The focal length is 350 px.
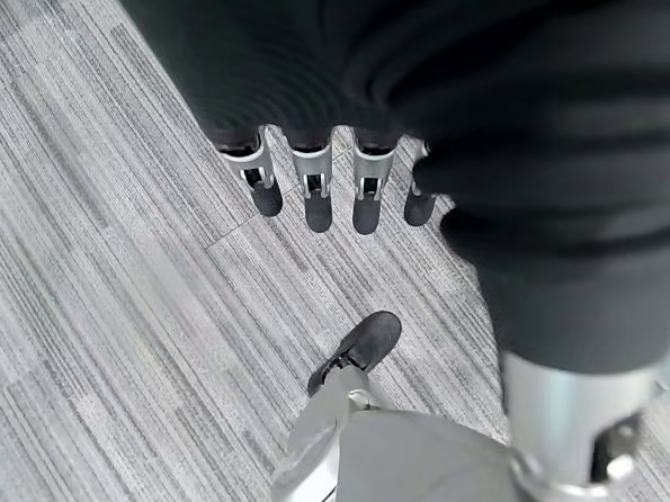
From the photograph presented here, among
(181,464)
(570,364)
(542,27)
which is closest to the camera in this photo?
(542,27)

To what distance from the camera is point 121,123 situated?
60.9 centimetres

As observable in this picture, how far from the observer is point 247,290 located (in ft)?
1.859

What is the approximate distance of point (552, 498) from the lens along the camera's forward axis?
0.080 metres

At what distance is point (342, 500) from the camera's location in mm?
178

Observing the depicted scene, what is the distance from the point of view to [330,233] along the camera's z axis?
575 millimetres

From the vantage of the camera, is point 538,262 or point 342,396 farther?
point 342,396

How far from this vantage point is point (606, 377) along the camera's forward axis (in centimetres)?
6.2

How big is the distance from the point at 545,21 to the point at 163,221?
621 mm

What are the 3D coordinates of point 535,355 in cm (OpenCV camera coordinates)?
(3.9, 2.1, 6.7)

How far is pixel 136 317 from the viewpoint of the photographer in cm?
56.5

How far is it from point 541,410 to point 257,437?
554mm

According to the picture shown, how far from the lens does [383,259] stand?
565 millimetres

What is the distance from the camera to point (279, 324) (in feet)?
1.829

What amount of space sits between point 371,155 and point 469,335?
478 millimetres

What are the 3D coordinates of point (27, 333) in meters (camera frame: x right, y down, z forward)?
(-0.478, 0.130, 0.564)

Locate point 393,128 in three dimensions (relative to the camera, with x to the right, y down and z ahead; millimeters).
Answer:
(12, -25, 75)

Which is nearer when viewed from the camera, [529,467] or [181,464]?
[529,467]

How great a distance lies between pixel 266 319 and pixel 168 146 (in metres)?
0.324

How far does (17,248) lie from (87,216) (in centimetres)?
11.9

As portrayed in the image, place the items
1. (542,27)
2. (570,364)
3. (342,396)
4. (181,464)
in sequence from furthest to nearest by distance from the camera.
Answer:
(181,464) > (342,396) > (570,364) > (542,27)

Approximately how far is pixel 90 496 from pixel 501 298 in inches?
28.03

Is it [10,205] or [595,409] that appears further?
[10,205]
